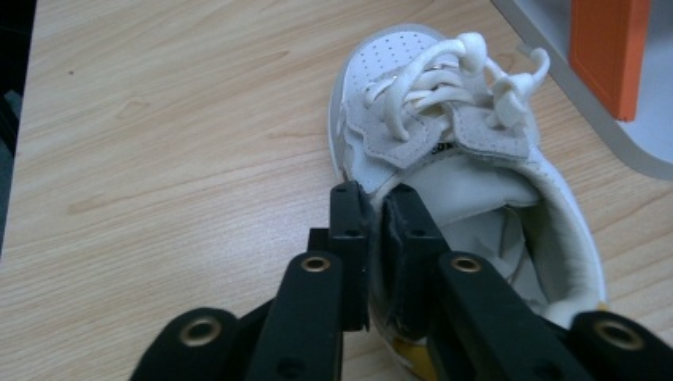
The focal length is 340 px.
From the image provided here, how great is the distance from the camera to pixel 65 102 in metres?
0.222

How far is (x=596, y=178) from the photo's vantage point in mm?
152

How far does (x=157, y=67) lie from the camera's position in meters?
0.224

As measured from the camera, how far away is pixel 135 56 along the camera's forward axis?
0.761 ft

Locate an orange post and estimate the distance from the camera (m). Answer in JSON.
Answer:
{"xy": [610, 48], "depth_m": 0.140}

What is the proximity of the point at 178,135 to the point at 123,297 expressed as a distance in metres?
0.090

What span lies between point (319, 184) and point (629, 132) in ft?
0.454

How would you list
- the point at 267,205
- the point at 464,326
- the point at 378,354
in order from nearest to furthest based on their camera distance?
the point at 464,326 < the point at 378,354 < the point at 267,205

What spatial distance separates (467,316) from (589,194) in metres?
0.130

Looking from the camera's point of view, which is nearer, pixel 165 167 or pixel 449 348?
pixel 449 348

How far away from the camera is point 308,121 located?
18.8 centimetres

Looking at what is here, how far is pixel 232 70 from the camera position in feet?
0.698

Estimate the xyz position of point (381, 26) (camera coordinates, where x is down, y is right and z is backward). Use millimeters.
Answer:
(-101, 29, -210)

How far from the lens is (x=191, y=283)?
15.9 centimetres

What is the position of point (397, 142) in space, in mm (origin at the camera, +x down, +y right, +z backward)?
(-15, 19, -105)

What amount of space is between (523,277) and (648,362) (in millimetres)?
63

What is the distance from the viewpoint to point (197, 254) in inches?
6.50

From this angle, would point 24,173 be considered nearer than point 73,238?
No
